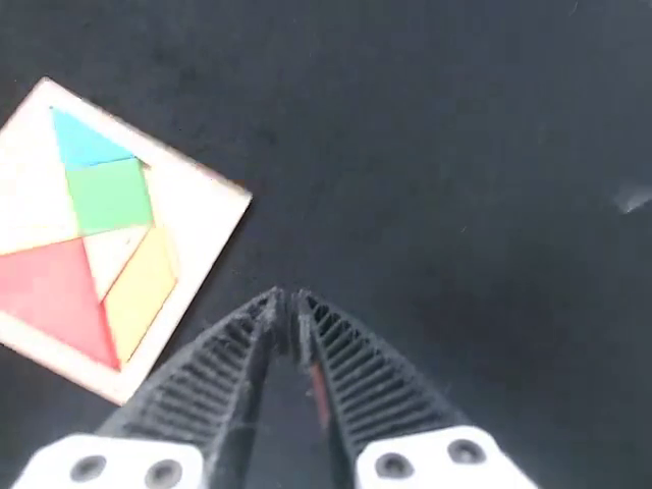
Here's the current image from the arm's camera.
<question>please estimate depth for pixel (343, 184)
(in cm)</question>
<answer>26.6 centimetres</answer>
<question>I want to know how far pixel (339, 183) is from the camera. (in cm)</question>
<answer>26.6 centimetres</answer>
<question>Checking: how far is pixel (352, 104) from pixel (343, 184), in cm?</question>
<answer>4.9 centimetres</answer>
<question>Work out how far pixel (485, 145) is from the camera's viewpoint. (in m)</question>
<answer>0.288 metres</answer>
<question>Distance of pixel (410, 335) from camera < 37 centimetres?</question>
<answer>yes</answer>
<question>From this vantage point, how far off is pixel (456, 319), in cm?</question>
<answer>26.9 centimetres</answer>
